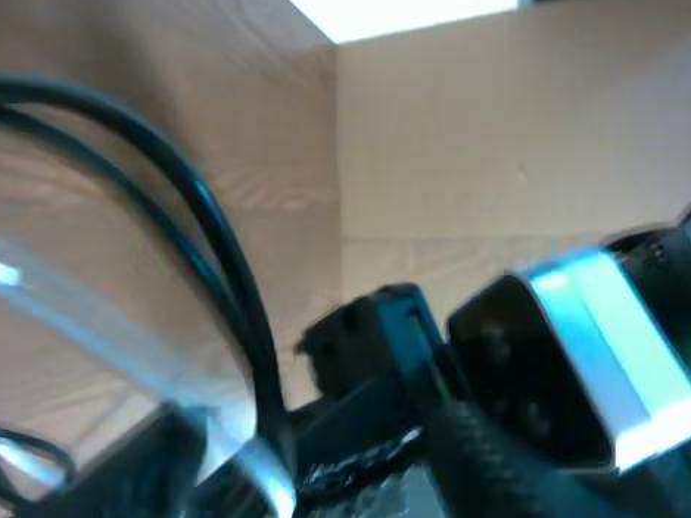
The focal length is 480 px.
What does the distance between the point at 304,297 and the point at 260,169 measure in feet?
0.839

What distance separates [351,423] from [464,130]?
2.863ft

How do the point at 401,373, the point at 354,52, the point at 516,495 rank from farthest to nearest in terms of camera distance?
the point at 354,52, the point at 401,373, the point at 516,495

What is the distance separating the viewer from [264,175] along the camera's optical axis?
711 millimetres

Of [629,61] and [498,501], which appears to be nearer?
[498,501]

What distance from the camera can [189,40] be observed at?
53.8 centimetres

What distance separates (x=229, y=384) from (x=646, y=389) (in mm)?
581

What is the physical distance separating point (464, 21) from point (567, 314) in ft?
3.100

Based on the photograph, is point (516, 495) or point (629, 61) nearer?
point (516, 495)

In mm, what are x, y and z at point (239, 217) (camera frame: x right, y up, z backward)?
(-144, 57, -642)

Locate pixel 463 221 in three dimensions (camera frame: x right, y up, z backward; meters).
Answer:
(0.226, 0.073, -0.942)

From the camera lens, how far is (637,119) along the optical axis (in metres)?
0.826

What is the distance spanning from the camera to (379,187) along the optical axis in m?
0.990

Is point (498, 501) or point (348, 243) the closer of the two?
point (498, 501)

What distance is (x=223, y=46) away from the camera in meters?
0.604

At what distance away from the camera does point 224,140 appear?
610 millimetres

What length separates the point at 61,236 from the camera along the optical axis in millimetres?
379

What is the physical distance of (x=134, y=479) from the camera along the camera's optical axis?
0.226 feet

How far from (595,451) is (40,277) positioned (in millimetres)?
394

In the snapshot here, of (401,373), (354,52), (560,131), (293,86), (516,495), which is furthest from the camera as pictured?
(354,52)

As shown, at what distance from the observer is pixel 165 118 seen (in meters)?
0.501

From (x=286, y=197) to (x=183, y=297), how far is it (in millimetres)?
305

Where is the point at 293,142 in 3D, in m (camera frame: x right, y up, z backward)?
(-0.089, 0.199, -0.808)
